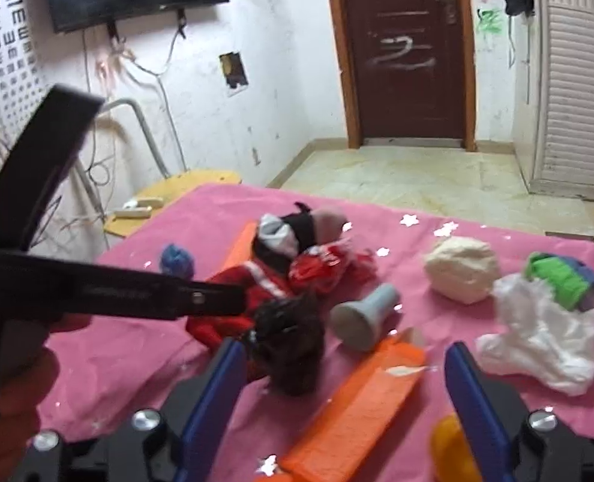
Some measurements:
[request] Estimate the distance between the camera and the spot at (557,75). No need to be exact.
[reply] approx. 1.3 m
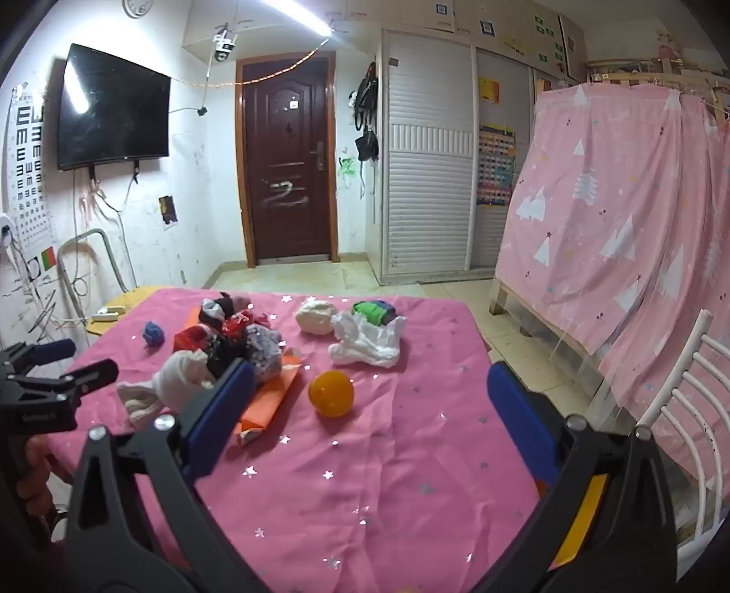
[request] Estimate the distance between the camera and the spot at (230,275). No need to be exact.
[reply] approx. 2.4 m
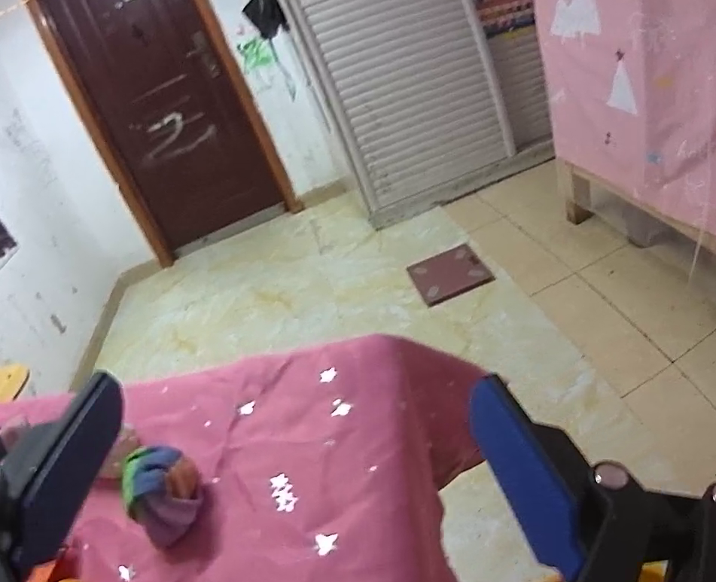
[request] Estimate the distance between the camera and the spot at (139,565). No need to be exact.
[reply] approx. 0.2 m
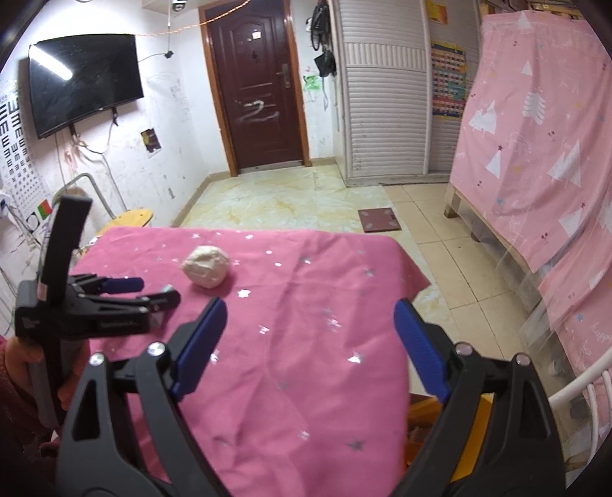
[request] Estimate the distance between the camera and the spot at (340,302). No need to be exact.
[reply] approx. 0.2 m
